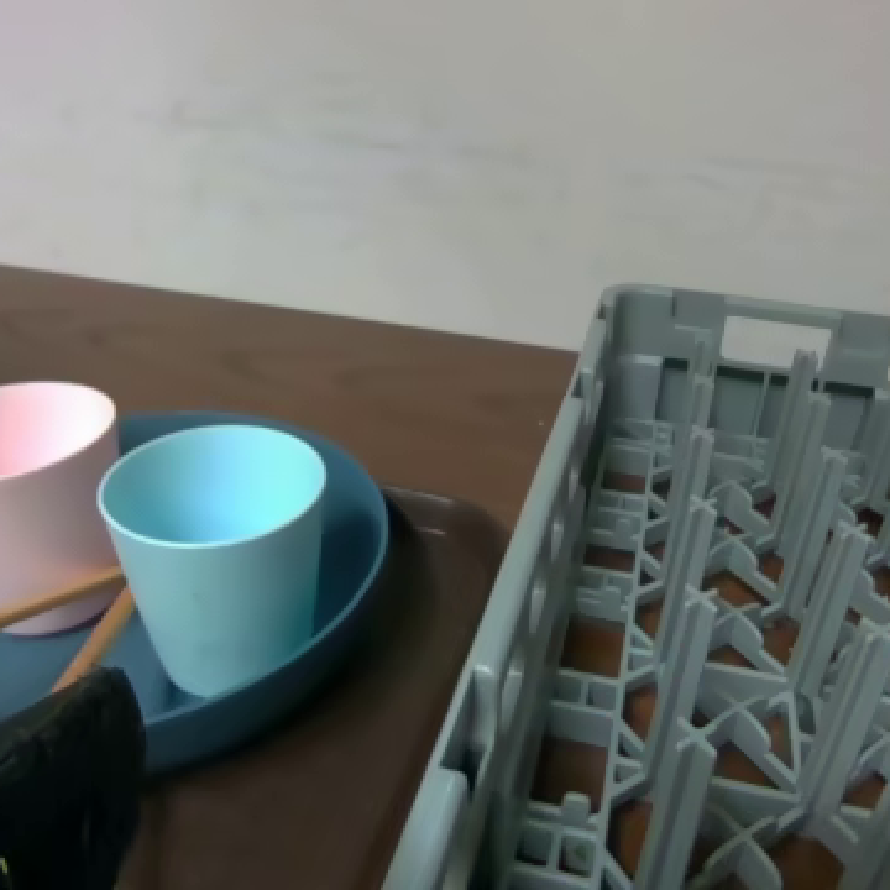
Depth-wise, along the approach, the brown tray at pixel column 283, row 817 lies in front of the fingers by 4.7 in.
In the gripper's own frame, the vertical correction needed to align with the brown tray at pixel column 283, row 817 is 6.1 in down.
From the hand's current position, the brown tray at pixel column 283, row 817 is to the left.
